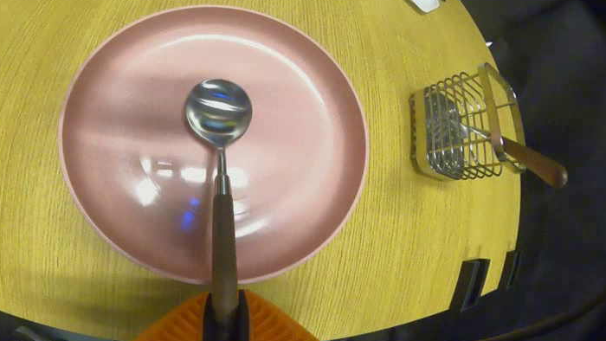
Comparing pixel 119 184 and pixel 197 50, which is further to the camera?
pixel 197 50

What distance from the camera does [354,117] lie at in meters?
0.22

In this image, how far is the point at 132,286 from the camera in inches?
5.79

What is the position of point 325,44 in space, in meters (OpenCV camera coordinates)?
(0.031, -0.146, 0.264)

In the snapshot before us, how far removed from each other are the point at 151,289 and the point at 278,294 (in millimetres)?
93

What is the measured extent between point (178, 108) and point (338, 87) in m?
0.12

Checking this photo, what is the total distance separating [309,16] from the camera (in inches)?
10.47

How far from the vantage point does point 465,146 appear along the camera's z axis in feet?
0.79

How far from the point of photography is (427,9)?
39.3cm

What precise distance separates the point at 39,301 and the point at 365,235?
26.7 cm

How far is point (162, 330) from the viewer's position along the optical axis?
83mm

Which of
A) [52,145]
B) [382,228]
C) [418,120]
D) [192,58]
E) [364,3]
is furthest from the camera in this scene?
[364,3]

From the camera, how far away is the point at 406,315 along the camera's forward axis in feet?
0.85

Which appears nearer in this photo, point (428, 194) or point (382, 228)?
point (382, 228)

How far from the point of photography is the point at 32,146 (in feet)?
0.41

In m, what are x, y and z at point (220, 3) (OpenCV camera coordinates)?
(-0.065, -0.185, 0.219)

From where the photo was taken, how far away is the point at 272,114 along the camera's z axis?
0.683 feet

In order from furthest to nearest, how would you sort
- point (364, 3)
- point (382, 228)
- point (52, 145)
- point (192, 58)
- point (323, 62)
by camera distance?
point (364, 3) → point (382, 228) → point (323, 62) → point (192, 58) → point (52, 145)

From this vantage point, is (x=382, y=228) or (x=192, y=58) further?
(x=382, y=228)

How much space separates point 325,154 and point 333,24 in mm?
183

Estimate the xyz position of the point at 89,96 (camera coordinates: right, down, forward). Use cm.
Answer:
(-13.0, -5.8, 13.7)

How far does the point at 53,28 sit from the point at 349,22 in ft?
1.01

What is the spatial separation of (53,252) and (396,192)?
0.29 metres
